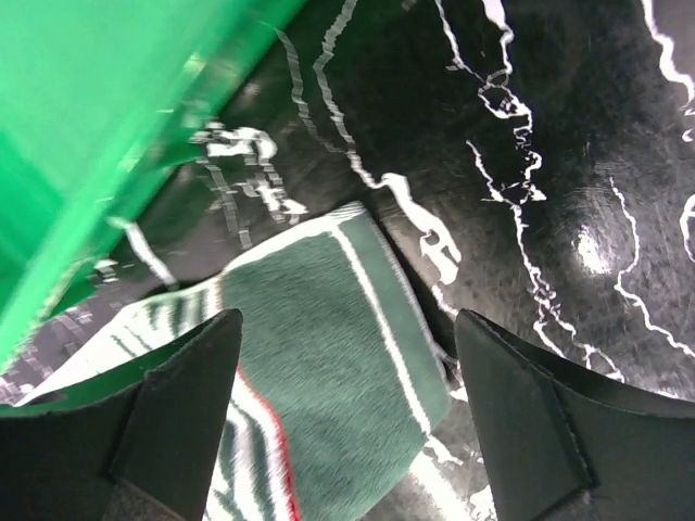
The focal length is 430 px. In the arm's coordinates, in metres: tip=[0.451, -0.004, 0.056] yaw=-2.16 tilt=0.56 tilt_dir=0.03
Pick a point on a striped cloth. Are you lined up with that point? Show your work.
Striped cloth: pixel (339, 401)
Going straight down, the gripper lands at: (376, 278)
Error right in the image: about -0.012 m
Error up in the image: about -0.055 m
Image right, in the arm's axes = (cos(yaw), sin(yaw)) = (cos(-2.16), sin(-2.16)) = (-0.556, -0.831)
Image up, in the arm's axes = (-sin(yaw), cos(yaw)) = (0.831, -0.556)
Move = error right * image right + error up * image up = -0.012 * (-0.556, -0.831) + (-0.055) * (0.831, -0.556) = (-0.039, 0.041) m
Target = tip + move = (0.451, -0.004) + (-0.039, 0.041) = (0.412, 0.037) m
Distance to move = sqrt((-0.039)^2 + 0.041^2) = 0.057 m
Lined up (within 0.02 m)? 0.057 >= 0.02, so no
